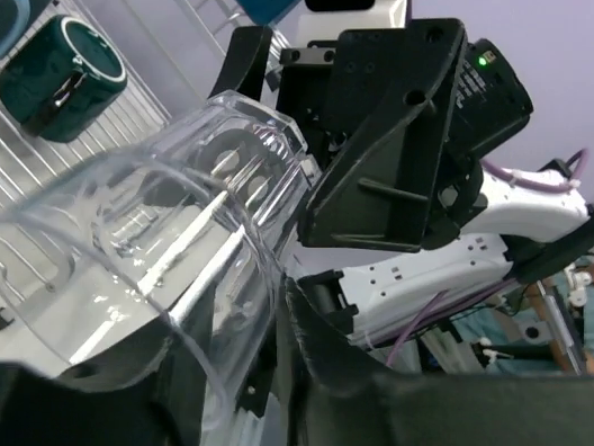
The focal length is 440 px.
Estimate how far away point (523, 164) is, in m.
0.72
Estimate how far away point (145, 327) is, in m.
0.10
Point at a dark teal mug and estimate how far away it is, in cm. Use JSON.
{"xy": [66, 76], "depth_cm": 36.9}
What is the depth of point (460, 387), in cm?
3.4
